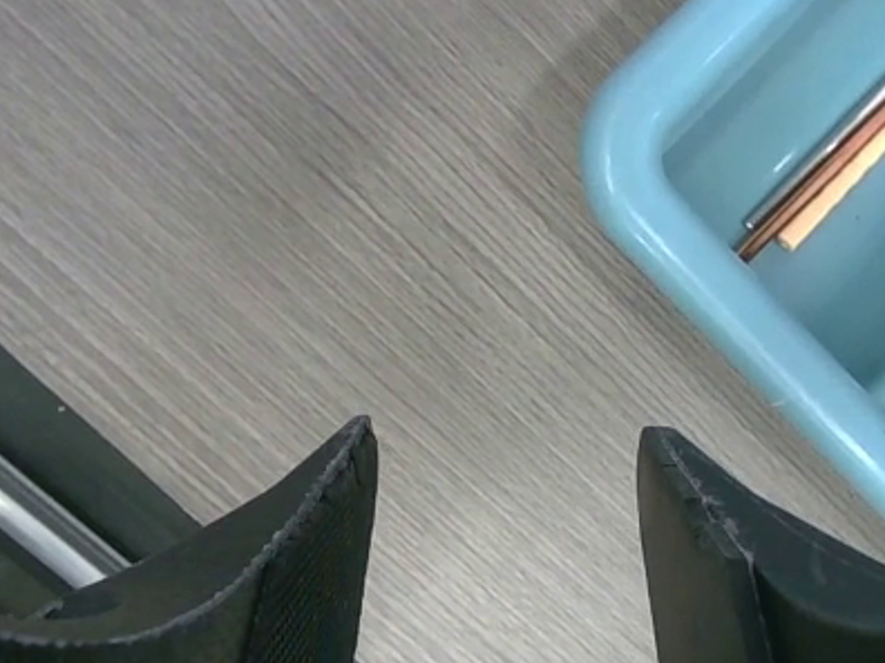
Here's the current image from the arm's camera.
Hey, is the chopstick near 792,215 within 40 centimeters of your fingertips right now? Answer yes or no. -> yes
